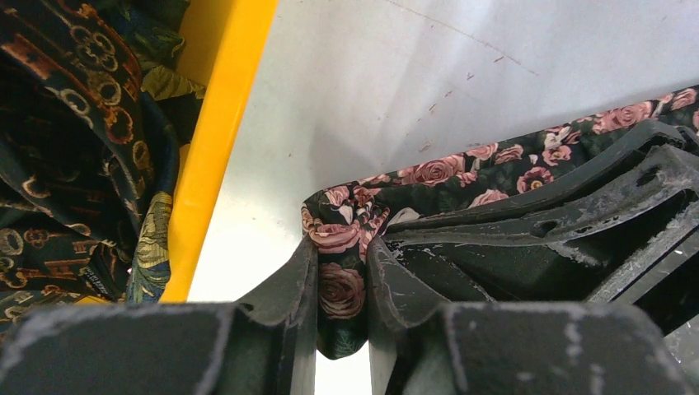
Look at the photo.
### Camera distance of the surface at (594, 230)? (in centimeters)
about 10.8 cm

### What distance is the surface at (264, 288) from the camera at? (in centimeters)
about 8.6 cm

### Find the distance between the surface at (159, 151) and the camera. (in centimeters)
about 11.3 cm

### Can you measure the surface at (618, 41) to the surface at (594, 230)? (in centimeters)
about 16.8 cm

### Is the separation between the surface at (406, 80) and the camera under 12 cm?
no

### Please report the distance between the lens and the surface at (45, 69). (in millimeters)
about 77 mm

